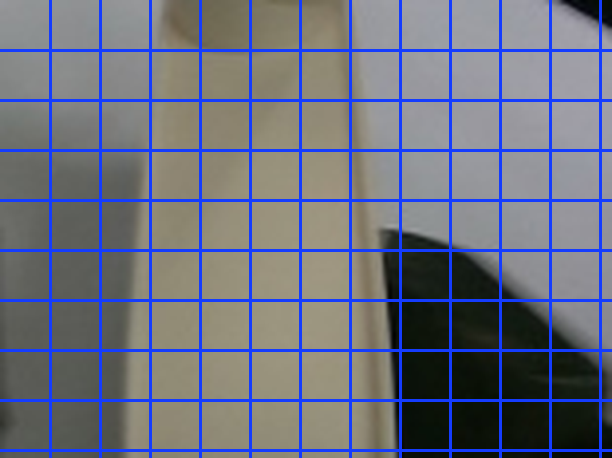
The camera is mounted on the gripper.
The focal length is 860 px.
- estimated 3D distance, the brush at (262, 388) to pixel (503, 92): 253 millimetres
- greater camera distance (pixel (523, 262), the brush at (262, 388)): pixel (523, 262)
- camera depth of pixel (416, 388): 91 millimetres
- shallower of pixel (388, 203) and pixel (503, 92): pixel (388, 203)
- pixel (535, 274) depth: 251 millimetres
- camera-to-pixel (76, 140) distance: 218 millimetres
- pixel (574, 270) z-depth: 259 millimetres
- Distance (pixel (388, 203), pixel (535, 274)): 43 millimetres
